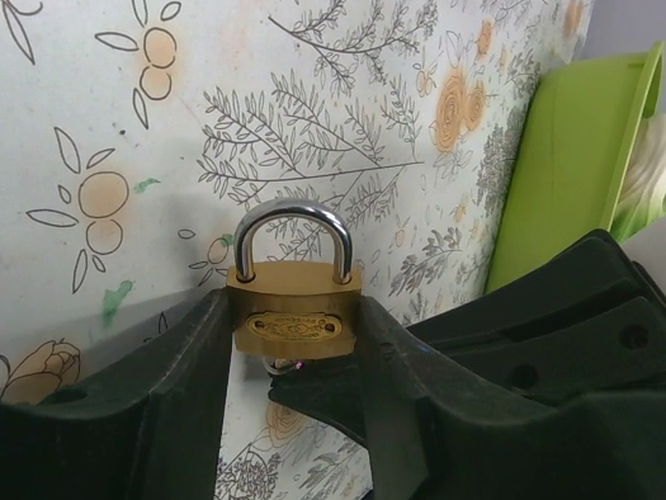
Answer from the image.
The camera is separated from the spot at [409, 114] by twenty-three centimetres.
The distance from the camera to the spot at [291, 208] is twelve centimetres.
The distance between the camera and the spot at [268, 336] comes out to fourteen centimetres.
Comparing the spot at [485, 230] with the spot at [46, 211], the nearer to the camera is the spot at [46, 211].
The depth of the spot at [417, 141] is twenty-five centimetres.
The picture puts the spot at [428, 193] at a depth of twenty-eight centimetres.
